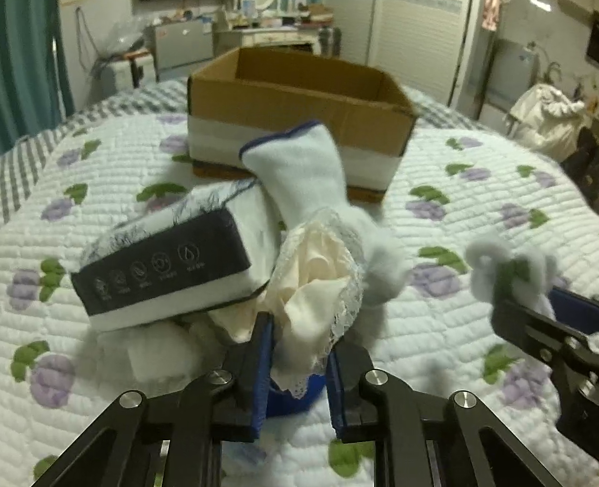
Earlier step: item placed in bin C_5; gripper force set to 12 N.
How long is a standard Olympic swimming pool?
50 metres
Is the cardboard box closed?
No, it's open.
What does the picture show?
Black gripper jaws are over a pile of pale cloth items and a black-and-white pack on a floral quilt, with an open cardboard box behind.
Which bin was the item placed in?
Bin C_5
Quick one: point x=429, y=27 nearer the lens than the point at x=313, y=184? Reply YES or NO.
NO.
For this image, determine the depth of the point at x=175, y=270. I need it in centimetres.
11.8 centimetres.
Range to point x=426, y=318, in centimetres?
20.1 centimetres.
How far is the bed quilt at x=465, y=194 from me, looking through this camera, in centimetres?
31.7 centimetres.
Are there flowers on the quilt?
Yes, purple ones.
